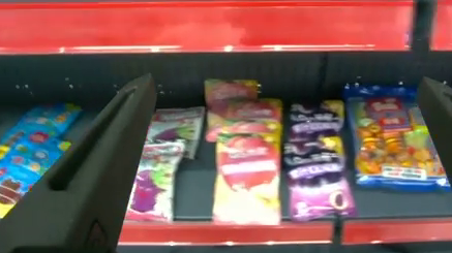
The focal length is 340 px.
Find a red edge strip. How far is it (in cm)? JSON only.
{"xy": [216, 25], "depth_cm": 28.7}
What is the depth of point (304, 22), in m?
0.288
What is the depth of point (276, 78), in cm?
72.5
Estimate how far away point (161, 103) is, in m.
0.748
